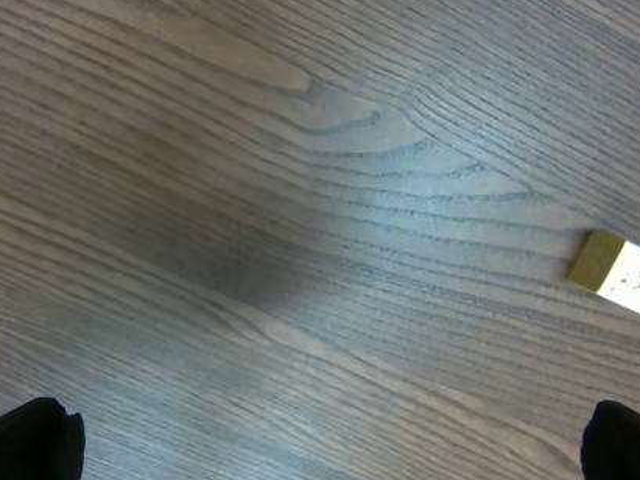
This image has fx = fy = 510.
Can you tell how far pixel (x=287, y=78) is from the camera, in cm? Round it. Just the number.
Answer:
26
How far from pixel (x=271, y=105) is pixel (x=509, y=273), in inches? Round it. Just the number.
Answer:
6
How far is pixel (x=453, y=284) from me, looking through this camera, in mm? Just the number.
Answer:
279
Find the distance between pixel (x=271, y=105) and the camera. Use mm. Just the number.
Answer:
257
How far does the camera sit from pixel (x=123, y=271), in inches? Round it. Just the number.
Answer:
10
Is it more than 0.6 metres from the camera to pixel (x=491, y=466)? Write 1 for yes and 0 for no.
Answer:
0
